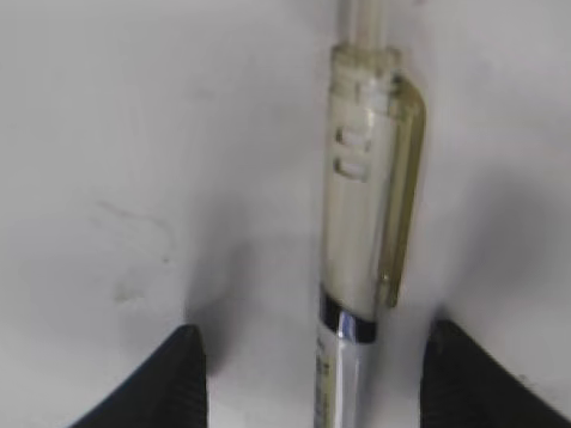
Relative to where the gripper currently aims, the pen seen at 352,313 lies 0.007 metres right and 0.015 metres up.
